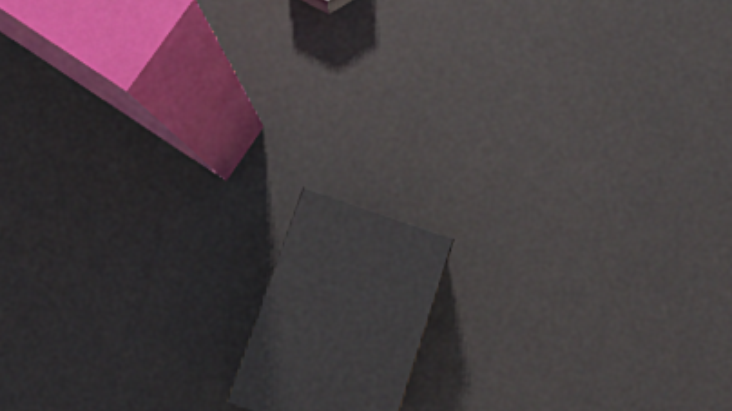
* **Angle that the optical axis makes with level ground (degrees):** 84
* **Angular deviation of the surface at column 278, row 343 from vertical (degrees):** 90
